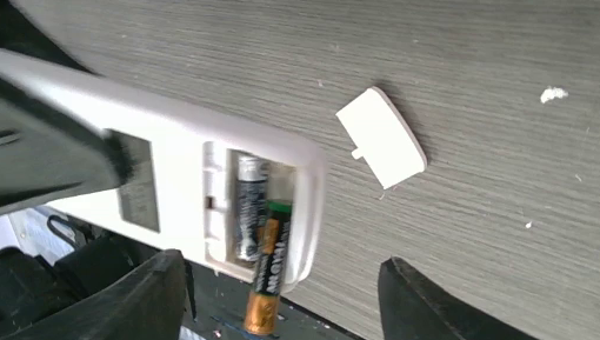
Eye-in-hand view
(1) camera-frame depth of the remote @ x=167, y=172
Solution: 15.8 cm.
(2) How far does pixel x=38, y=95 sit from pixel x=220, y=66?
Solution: 17.2 cm.
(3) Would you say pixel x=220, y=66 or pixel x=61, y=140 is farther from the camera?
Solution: Pixel x=220, y=66.
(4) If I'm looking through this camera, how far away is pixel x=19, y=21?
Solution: 18.6 cm.
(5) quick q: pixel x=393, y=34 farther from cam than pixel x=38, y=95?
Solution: Yes.
